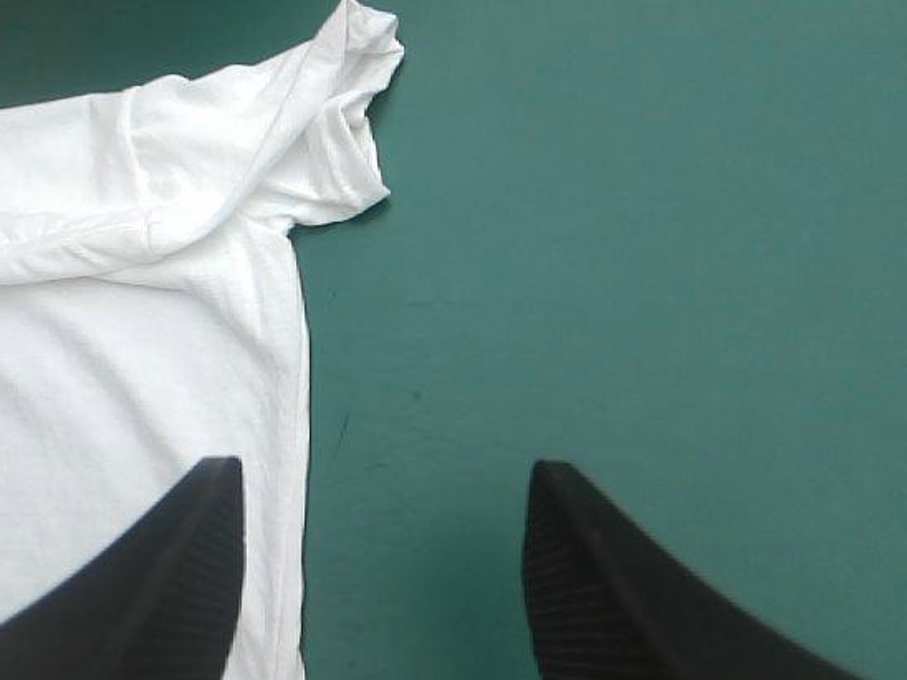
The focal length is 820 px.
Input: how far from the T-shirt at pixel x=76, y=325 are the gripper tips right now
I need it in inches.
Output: 13.0
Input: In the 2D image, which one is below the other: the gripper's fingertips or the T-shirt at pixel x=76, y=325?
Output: the gripper's fingertips
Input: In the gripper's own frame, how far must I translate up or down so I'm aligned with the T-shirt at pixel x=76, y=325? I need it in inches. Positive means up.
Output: -3.3
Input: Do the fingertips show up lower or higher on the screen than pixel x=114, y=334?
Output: lower
